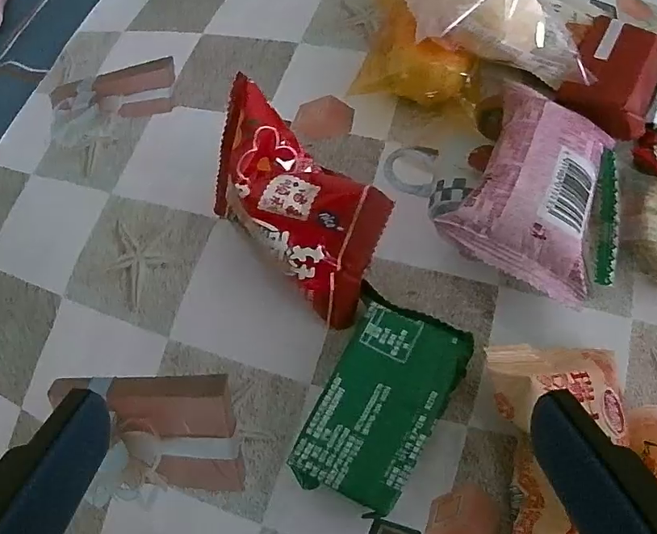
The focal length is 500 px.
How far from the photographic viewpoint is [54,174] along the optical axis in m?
0.252

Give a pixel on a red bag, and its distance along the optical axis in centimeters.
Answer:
(297,213), 16.3 centimeters

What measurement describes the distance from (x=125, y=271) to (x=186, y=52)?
0.147 meters

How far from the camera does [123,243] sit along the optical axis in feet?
0.751

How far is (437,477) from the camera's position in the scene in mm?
175

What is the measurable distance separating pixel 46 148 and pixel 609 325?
31.8 centimetres

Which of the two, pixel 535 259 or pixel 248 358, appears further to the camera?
pixel 248 358

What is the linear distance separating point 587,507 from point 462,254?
14.1 centimetres

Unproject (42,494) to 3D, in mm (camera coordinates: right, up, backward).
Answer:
(-51, -41, -71)

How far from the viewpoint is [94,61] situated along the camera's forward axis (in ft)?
0.942

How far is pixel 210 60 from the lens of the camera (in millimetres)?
272

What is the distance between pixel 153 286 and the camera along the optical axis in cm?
21.8

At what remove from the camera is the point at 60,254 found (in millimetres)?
231

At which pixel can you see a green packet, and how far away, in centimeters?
(386, 415), 16.4 centimeters

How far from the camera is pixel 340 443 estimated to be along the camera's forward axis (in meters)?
0.161

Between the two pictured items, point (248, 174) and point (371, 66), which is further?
point (371, 66)

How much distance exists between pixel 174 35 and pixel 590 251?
0.901 feet

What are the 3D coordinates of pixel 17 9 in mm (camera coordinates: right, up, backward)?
(-280, 230, -337)

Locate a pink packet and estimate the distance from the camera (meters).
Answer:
[539, 189], 0.174 meters

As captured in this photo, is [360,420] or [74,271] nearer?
[360,420]
